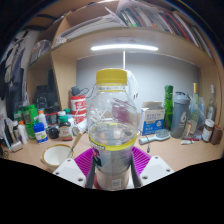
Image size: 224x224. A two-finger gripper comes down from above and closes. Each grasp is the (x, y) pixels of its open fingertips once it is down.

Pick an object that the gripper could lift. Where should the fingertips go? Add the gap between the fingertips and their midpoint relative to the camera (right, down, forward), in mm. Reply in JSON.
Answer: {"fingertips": [[138, 145], [153, 143]], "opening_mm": 70, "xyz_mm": [137, 136, 322]}

